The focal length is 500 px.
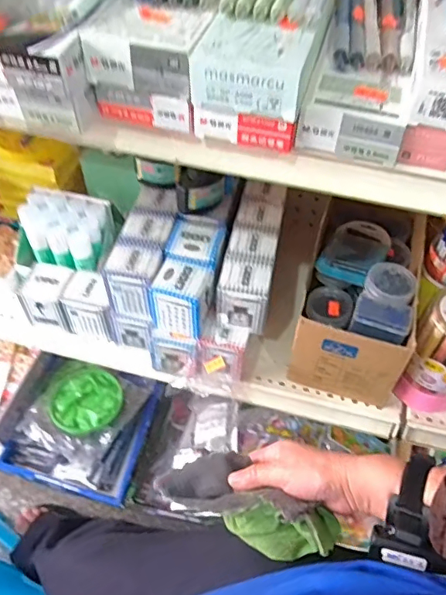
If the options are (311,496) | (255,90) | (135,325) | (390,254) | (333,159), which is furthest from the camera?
(390,254)

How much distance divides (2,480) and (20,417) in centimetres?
20.1

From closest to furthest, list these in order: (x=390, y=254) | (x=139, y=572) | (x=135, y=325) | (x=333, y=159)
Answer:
(x=333, y=159) < (x=139, y=572) < (x=135, y=325) < (x=390, y=254)

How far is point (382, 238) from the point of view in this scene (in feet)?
2.268

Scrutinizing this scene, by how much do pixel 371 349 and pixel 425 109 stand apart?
0.855 feet

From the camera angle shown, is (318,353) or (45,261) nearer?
(318,353)

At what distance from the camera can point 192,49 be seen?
0.333 meters

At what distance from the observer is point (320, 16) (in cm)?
35.9

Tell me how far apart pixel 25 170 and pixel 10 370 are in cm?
50.2

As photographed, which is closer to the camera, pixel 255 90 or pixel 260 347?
pixel 255 90

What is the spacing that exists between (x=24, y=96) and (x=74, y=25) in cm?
5.7

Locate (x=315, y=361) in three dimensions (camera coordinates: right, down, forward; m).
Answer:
(0.106, 0.073, 0.566)

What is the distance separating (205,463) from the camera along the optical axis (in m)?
0.484

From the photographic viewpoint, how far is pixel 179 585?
50.0cm

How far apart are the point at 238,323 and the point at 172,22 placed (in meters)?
0.302

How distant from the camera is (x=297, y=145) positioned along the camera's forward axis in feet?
1.182

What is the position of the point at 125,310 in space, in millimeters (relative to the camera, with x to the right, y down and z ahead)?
(-112, 16, 585)

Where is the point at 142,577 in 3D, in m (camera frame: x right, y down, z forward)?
(-0.085, 0.294, 0.514)

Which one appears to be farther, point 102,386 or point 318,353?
point 102,386

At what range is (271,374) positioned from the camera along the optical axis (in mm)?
619

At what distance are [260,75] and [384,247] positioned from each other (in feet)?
1.348

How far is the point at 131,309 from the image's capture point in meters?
0.583

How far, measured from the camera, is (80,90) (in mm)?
356
